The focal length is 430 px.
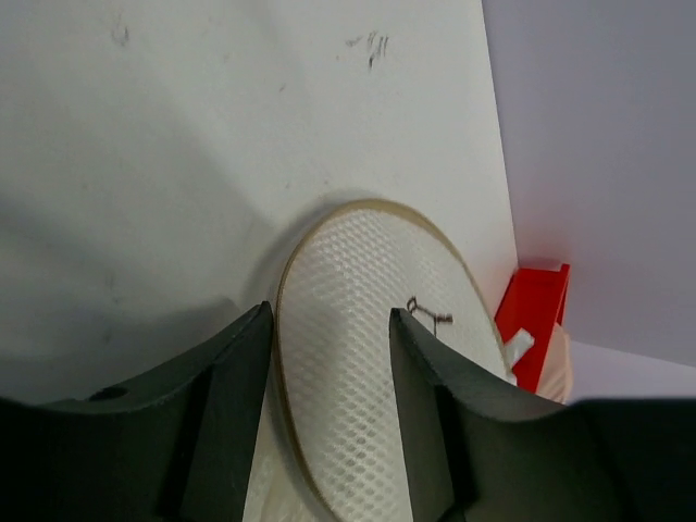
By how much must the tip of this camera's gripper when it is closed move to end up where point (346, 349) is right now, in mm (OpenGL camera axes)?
(6, -21, -43)

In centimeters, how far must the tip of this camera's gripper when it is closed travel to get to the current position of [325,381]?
4.6

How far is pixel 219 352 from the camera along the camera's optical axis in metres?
0.10

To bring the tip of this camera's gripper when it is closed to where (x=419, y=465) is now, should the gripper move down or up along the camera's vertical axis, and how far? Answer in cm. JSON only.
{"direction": "down", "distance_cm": 2.6}

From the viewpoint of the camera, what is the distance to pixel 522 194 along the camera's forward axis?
556 millimetres

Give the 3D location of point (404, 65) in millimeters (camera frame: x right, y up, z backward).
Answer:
(34, 117, -250)

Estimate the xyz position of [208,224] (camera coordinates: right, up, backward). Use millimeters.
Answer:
(-47, 13, -145)

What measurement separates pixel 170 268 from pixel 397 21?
0.622 ft

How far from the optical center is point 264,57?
15.5 centimetres

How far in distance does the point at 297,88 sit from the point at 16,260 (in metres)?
0.12

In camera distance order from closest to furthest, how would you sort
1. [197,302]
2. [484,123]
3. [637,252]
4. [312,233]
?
[197,302] → [312,233] → [484,123] → [637,252]

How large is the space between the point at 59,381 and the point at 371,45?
198mm

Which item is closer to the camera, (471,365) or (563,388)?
(471,365)

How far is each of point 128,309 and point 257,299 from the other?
55 millimetres

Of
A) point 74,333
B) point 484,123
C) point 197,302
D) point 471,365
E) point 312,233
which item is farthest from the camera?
point 484,123

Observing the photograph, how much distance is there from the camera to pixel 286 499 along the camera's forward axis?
0.579 feet

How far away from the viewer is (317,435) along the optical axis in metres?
0.18

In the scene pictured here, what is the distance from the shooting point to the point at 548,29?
357 millimetres

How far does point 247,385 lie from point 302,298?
0.07 metres

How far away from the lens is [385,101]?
23.8 cm

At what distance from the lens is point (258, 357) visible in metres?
0.13

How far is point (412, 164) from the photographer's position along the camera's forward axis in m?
0.28

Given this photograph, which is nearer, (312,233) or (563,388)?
(312,233)

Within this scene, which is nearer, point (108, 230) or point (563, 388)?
point (108, 230)

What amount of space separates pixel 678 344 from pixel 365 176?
2.746 feet

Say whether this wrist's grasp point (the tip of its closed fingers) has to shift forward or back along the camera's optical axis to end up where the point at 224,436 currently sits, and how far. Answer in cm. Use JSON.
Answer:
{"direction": "back", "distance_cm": 5.5}

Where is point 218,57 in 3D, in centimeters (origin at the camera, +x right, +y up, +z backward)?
(-4.2, 6.7, -13.8)
